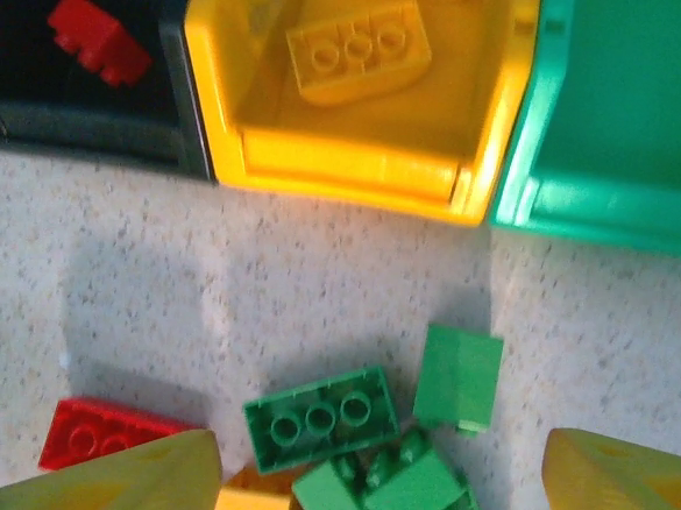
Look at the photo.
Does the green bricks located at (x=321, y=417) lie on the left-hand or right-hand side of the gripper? Left.
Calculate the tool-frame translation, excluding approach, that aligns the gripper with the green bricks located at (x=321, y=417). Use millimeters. 25 millimeters left and 70 millimeters down.
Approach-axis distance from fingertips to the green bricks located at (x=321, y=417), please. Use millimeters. 87 millimeters.
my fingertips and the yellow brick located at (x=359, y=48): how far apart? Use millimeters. 189 millimeters.
